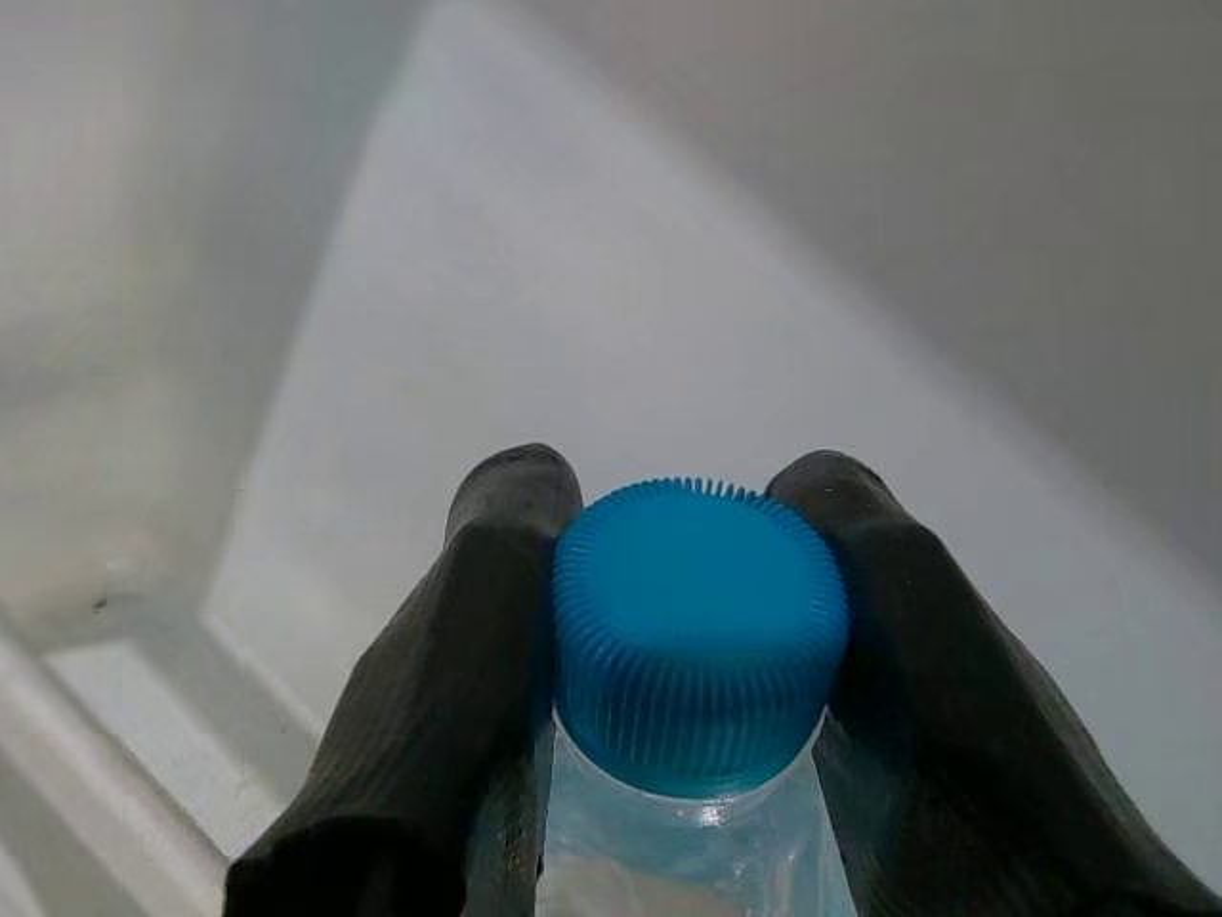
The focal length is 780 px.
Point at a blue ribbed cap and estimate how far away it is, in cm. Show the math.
Pixel: (701, 619)
Opposite edges: (700, 482), (700, 797)
Apparent span = 797 - 482 = 315 px
Actual span ≈ 3.0 cm
Depth = focal length · actual span / apparent span = 780 · 3.0 / 315 = 7.4 cm
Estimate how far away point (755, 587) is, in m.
0.07
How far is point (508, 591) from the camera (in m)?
0.07
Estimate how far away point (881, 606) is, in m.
0.07
